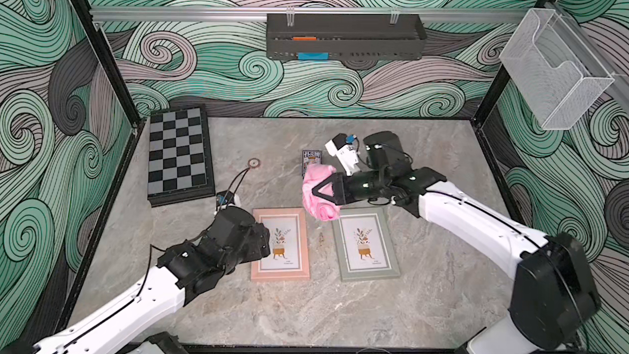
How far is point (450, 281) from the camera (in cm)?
88.2
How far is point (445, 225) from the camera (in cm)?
57.7
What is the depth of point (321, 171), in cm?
79.7
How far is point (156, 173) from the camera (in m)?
1.048
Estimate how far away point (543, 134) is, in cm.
97.0
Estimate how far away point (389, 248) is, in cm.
92.1
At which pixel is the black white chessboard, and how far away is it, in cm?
(180, 164), 106.6 cm
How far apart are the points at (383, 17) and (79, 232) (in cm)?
98.7
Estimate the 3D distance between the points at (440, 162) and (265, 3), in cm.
69.9
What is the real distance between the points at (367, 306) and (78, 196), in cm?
78.8
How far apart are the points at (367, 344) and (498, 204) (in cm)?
55.1
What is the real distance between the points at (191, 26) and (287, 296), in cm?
76.2
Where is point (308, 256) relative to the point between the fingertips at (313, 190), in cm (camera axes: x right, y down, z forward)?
-0.7, 17.6, 8.6
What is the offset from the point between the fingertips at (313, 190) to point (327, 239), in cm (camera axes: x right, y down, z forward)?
4.6, 14.5, 13.6
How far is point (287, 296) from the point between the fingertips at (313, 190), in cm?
26.6
